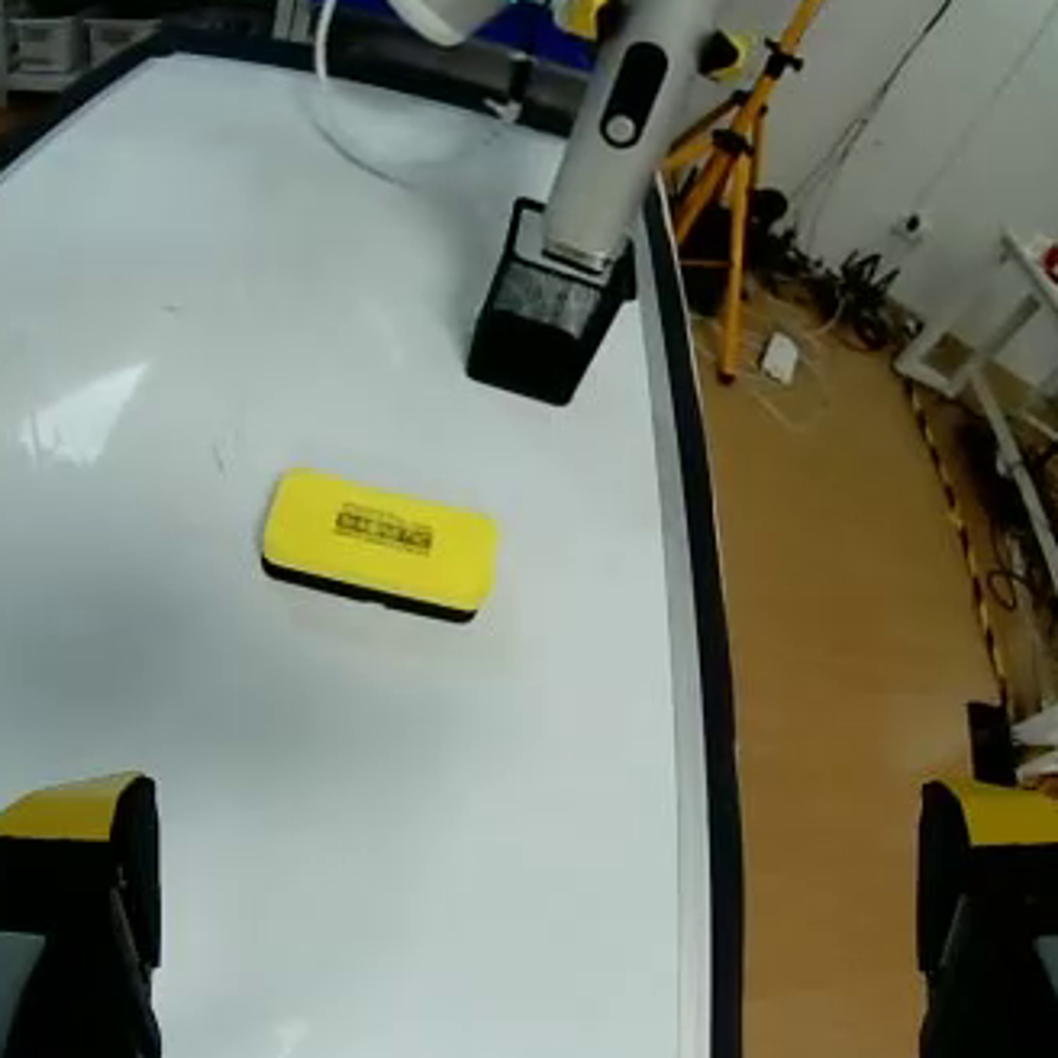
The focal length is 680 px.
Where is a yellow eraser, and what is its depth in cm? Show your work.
Location: (340, 537)
Endpoints: (270, 518), (492, 573)
Size in the image = √((492 − 270)² + (573 − 518)²) = 229 px
Physical size ≈ 10.7 cm
Depth = focal length × physical size ÷ size in the image = 680 × 10.7 ÷ 229 = 31.8 cm
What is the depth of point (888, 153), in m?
2.216
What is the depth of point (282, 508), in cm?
30.1
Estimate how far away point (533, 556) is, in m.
0.366
